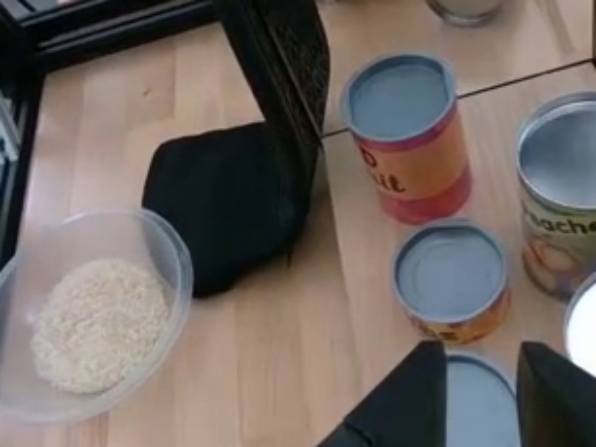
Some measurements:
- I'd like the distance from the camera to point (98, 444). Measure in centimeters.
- 44.5 centimeters
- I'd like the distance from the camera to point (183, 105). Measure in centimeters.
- 60.6 centimeters
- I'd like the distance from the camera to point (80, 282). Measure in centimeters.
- 50.4 centimeters
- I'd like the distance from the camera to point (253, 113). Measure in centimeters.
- 56.9 centimeters
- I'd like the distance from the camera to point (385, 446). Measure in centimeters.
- 6.5 centimeters
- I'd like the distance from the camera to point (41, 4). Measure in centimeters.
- 76.6 centimeters
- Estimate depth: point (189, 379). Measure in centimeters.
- 44.7 centimeters
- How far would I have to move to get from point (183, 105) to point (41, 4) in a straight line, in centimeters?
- 27.0 centimeters
